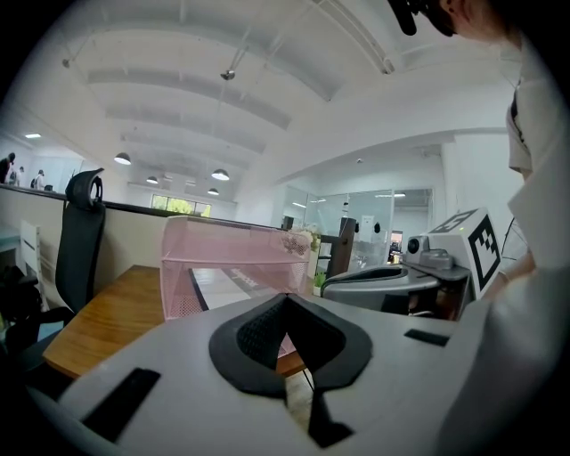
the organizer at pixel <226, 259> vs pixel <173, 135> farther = Pixel <173, 135>.
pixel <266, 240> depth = 0.38 meters.
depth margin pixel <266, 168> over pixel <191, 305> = 3.57 meters.
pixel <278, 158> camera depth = 3.24 meters.
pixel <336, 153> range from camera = 1.82 meters.
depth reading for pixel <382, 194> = 2.76 meters.
